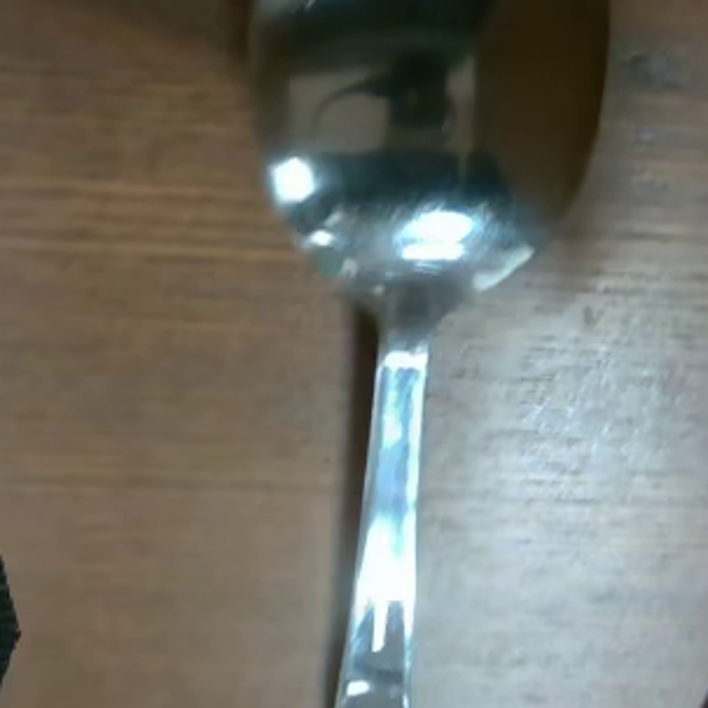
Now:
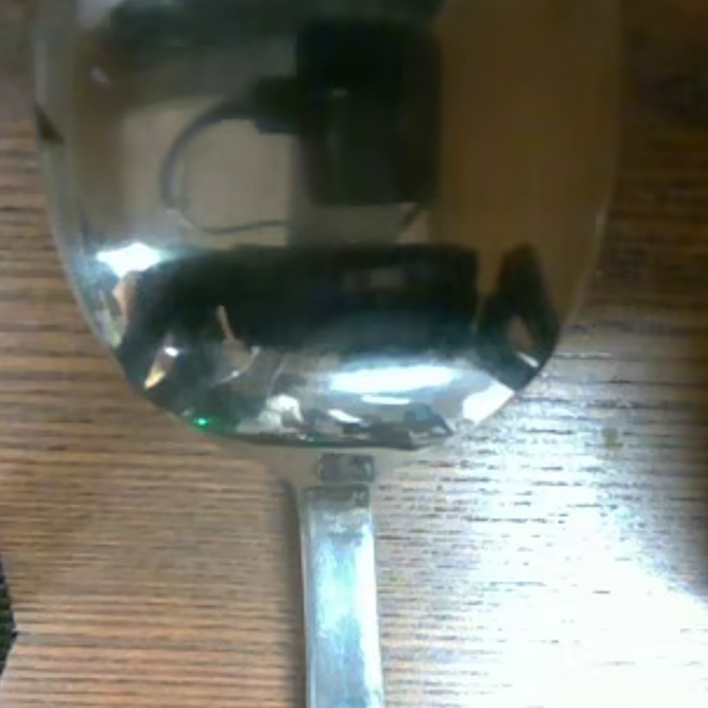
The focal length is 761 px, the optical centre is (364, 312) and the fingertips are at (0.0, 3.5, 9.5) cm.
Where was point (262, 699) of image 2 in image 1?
[315, 533]
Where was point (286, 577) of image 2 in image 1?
[347, 427]
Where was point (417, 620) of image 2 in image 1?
[440, 464]
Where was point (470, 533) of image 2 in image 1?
[485, 390]
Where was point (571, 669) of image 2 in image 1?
[550, 506]
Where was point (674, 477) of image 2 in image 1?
[630, 347]
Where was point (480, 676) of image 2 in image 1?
[484, 513]
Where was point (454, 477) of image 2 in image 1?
[476, 346]
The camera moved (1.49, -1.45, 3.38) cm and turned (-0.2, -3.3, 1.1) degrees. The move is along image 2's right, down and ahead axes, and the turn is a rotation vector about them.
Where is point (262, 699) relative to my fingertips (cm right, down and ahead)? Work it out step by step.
In image 1: (315, 533)
Lens distortion: small
Without the rotation = (315, 533) rotated by (0.2, 3.3, -1.1) degrees = (363, 530)
Parallax in y = 530 - 699 = -169 px
Pixels from centre = 530 - 312 = 218 px
Depth = (focal length · move down - pixels from centre · move ahead) / parallax = (761 · (-1.45) - 218 · 3.38) / (-169) = (-1103.45 - 736.84) / (-169) = -1840.29 / (-169) = 10.9 cm
Right of the camera = (x - centre x) · depth / focal length = (262 - 364) · 10.9 / 761 = -1.5 cm
Down from the camera = (y - centre y) · depth / focal length = (699 - 312) · 10.9 / 761 = 5.5 cm
Offset = (right, down, depth) - fingertips = (-1.5, 5.5, 10.9) - (0.0, 3.5, 9.5) = (-1.5, 2.0, 1.4) cm
Would the fingertips close on that exact spot? no
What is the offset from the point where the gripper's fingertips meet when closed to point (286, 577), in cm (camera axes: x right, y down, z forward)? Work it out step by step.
In image 1: (347, 427)
Lens distortion: small
Without the rotation = (347, 427) rotated by (0.2, 3.3, -1.1) degrees = (393, 424)
Parallax in y = 424 - 577 = -153 px
Pixels from centre = 424 - 312 = 112 px
Depth = (focal length · move down - pixels from centre · move ahead) / parallax = (761 · (-1.45) - 112 · 3.38) / (-153) = (-1103.45 - 378.56) / (-153) = -1482.01 / (-153) = 9.7 cm
Right of the camera = (x - centre x) · depth / focal length = (286 - 364) · 9.7 / 761 = -1.0 cm
Down from the camera = (y - centre y) · depth / focal length = (577 - 312) · 9.7 / 761 = 3.4 cm
Offset = (right, down, depth) - fingertips = (-1.0, 3.4, 9.7) - (0.0, 3.5, 9.5) = (-1.0, -0.1, 0.2) cm
Would the fingertips close on that exact spot? yes
